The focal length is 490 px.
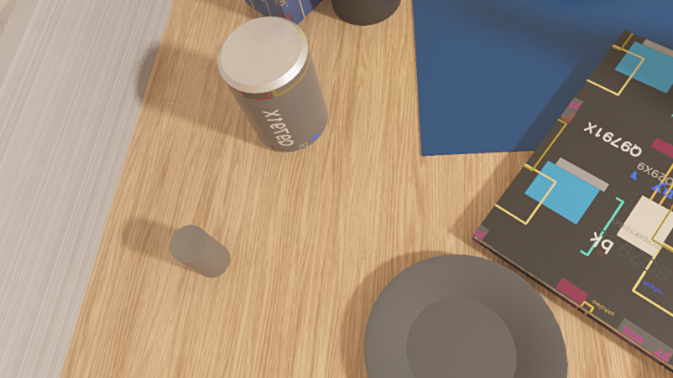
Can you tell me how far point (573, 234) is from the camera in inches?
15.23

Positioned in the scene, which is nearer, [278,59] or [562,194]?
[278,59]

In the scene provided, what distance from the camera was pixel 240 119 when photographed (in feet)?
1.612

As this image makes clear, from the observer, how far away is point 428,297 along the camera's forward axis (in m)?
0.392

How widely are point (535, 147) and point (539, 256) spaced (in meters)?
0.103

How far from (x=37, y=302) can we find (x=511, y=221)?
1.266 feet

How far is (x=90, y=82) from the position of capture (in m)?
0.435

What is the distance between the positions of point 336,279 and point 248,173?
13.4 cm

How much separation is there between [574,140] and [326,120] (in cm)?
21.7

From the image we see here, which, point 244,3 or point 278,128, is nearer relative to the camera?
point 278,128

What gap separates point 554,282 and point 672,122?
0.566ft

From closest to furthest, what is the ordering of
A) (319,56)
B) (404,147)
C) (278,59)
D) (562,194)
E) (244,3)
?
(278,59) < (562,194) < (404,147) < (319,56) < (244,3)

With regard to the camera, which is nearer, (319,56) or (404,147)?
(404,147)

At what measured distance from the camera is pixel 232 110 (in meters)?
0.497

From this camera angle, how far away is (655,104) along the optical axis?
0.418 m

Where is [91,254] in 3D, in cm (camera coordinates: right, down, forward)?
(-22.8, 6.1, 44.8)

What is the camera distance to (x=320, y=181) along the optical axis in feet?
1.483

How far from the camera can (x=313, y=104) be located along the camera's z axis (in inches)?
16.55

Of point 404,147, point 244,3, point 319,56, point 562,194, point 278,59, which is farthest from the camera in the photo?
point 244,3

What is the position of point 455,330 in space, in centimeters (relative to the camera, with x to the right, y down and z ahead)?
(9.2, 11.0, 38.2)

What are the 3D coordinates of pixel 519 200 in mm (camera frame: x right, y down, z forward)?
(149, 9, 403)

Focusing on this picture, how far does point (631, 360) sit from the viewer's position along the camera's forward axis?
36.2cm

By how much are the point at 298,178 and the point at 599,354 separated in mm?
279
